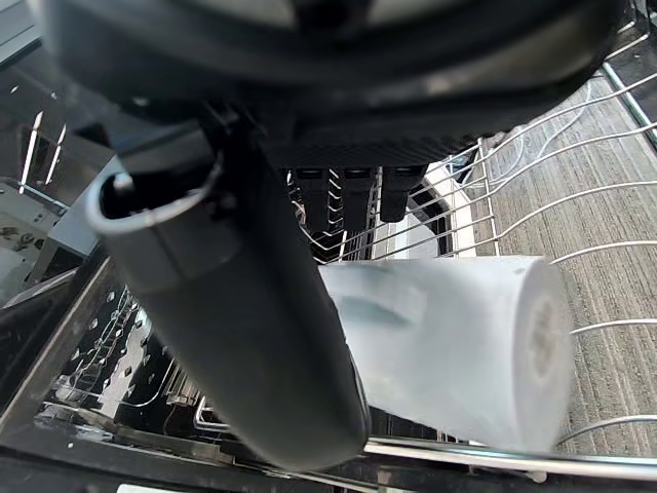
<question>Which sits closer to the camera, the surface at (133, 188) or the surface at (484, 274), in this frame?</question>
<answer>surface at (133, 188)</answer>
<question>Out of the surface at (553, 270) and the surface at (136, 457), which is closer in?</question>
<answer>surface at (553, 270)</answer>
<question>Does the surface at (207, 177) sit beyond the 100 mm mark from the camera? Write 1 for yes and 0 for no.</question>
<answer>0</answer>
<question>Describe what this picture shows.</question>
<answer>A black gripper is close to the camera, in front of a white cup lying on its side on a wire rack that looks like part of an open dishwasher, with a grey wood-look floor to the right.</answer>
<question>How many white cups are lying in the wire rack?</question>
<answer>Just one</answer>
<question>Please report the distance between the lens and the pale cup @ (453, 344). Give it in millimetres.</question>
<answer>100</answer>
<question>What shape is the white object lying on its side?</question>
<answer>It is round and tapered, like a cup that narrows toward one end.</answer>
